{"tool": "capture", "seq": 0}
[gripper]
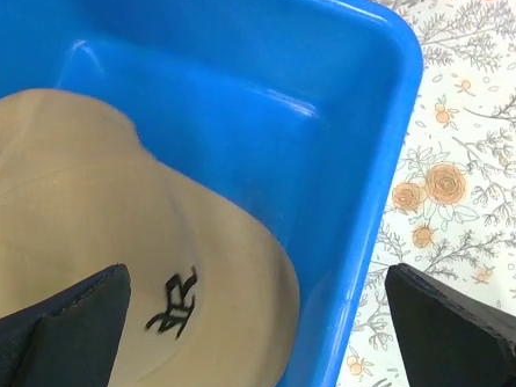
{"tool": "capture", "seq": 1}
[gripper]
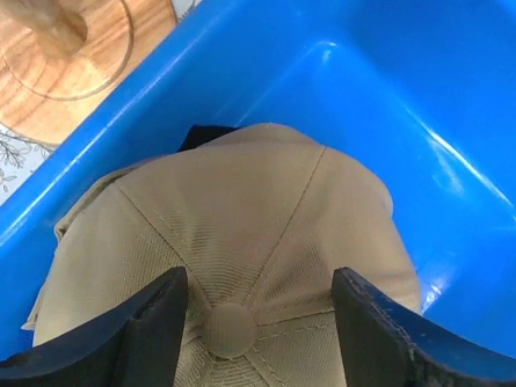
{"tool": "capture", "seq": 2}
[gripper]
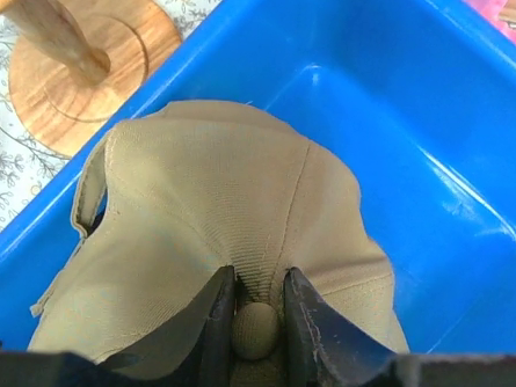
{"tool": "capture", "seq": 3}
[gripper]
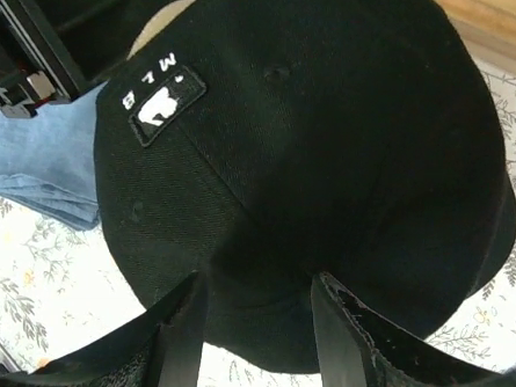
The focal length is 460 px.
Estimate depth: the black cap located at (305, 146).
147 millimeters
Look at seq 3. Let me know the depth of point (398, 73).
153 millimeters
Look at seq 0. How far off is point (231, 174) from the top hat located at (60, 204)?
213 millimeters
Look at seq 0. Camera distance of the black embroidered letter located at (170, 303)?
246 millimeters
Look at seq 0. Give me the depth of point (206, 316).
289 millimeters
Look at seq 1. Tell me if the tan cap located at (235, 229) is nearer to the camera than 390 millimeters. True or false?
True
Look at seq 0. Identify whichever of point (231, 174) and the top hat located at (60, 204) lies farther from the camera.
Point (231, 174)
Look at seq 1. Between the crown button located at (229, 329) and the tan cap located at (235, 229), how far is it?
36 millimeters
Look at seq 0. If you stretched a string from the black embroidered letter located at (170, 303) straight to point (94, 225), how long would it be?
64 millimeters
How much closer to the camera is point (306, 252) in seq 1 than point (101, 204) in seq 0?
59 millimeters
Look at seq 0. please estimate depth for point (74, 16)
388 millimeters
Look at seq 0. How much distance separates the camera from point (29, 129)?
225 millimeters
